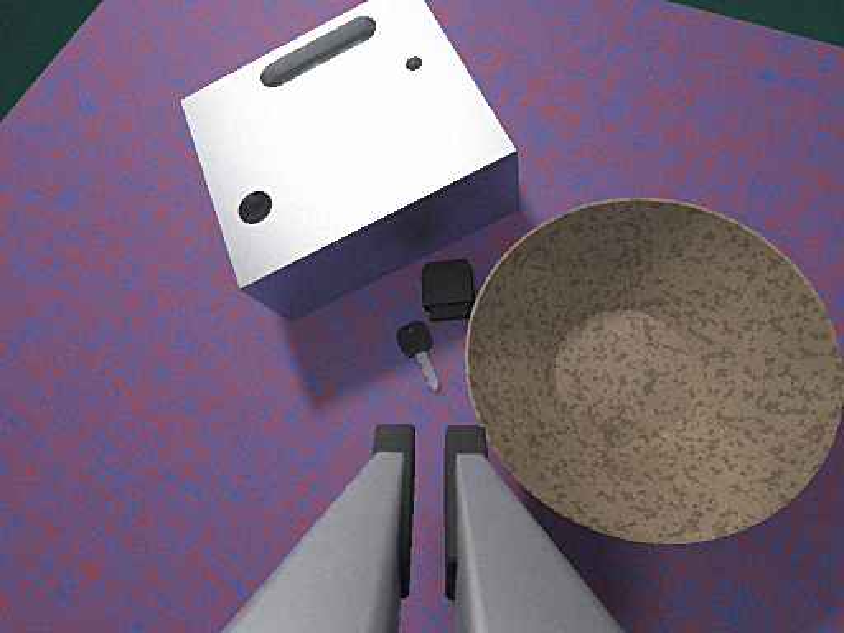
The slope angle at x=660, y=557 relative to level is 0°.
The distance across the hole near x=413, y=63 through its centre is 0.011 m.
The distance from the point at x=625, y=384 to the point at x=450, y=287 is 0.122 m.
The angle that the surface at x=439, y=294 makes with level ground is 1°.
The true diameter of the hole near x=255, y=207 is 0.023 m.
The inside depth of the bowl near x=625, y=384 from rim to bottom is 0.050 m.
